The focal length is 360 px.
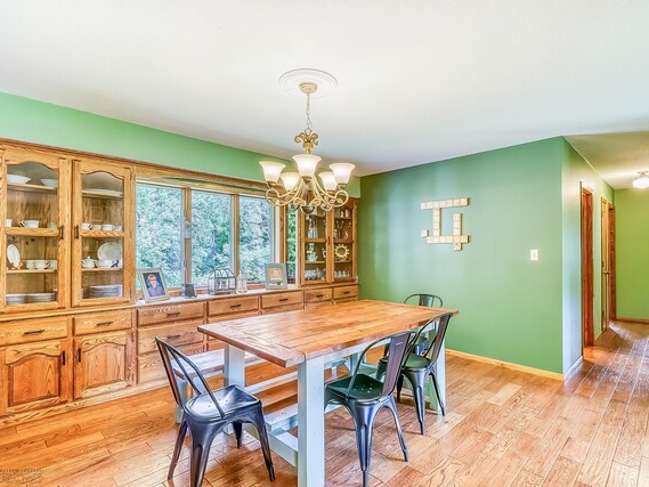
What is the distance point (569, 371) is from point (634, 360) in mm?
1038

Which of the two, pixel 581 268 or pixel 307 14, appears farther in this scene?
pixel 581 268

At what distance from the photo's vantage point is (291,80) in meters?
2.33

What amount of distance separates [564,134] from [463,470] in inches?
121

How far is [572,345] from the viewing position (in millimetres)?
3605

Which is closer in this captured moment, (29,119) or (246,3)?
(246,3)

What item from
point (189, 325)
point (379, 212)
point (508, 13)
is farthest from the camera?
point (379, 212)

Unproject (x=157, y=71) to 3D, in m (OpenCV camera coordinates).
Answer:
(-1.04, -1.08, 2.29)

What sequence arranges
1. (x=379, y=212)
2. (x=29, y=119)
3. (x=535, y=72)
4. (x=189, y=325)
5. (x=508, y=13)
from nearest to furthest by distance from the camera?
(x=508, y=13) → (x=535, y=72) → (x=29, y=119) → (x=189, y=325) → (x=379, y=212)

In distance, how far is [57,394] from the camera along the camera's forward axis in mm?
2855

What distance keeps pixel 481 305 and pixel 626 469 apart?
2.07 meters

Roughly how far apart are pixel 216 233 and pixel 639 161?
16.7 feet

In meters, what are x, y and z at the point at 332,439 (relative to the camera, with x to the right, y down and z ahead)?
(0.06, 1.32, 2.41)

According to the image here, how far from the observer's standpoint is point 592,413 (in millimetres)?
2675

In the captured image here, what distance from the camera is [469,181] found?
13.5ft

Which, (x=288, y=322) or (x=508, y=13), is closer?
(x=508, y=13)

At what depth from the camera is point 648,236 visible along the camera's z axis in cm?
564

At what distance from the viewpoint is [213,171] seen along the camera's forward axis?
3.81 meters

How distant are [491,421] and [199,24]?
3123 millimetres

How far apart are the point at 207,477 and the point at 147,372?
153 centimetres

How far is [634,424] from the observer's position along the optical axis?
97.9 inches

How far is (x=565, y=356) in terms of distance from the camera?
11.2ft

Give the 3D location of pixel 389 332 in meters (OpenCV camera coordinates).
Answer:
(0.41, 0.56, 2.23)
